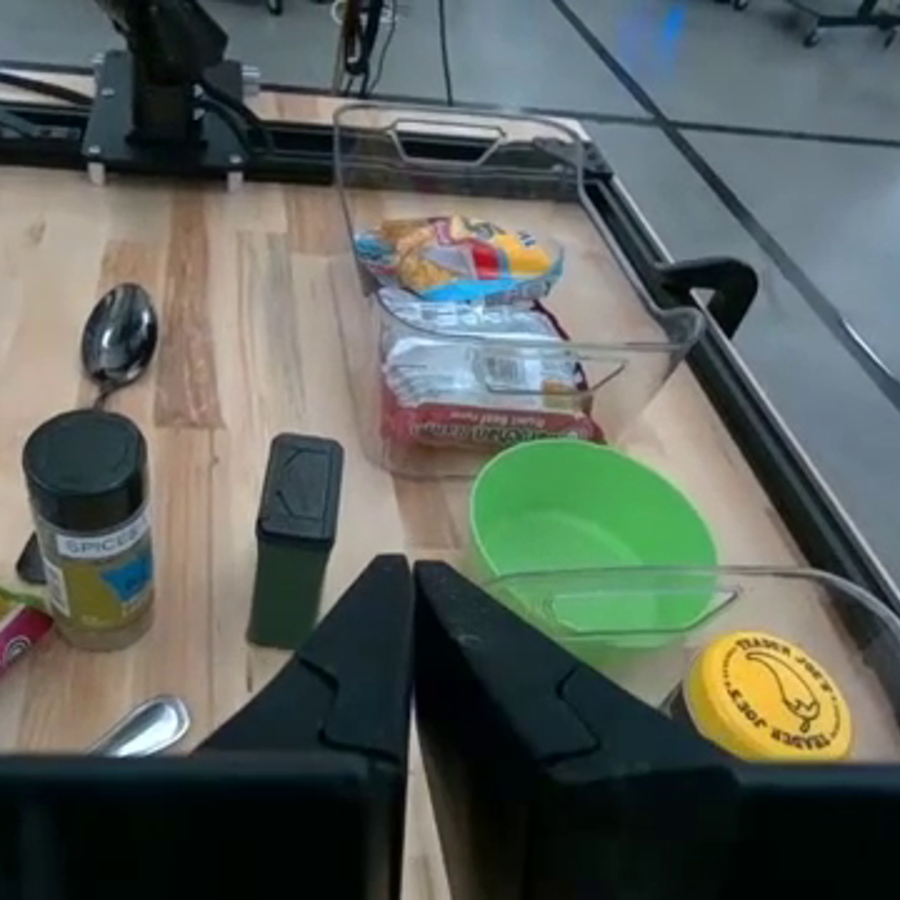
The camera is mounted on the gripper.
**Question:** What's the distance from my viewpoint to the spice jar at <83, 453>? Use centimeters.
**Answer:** The spice jar at <83, 453> sits about 29.2 cm away.

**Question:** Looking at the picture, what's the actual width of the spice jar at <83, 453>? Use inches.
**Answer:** Something like 1.7 in.

